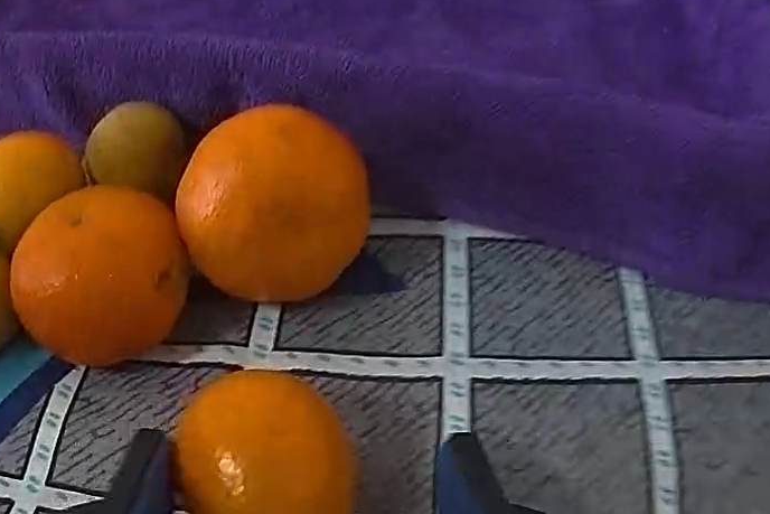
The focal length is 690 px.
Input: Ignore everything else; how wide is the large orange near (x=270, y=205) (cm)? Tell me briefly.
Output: 4.0 centimetres or so.
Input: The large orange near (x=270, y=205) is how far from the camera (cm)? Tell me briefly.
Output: 13.4 centimetres or so.
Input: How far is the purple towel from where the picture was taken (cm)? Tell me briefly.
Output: Around 20.3 centimetres.
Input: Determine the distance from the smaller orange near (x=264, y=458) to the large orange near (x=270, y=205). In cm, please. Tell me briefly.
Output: About 5.1 centimetres.
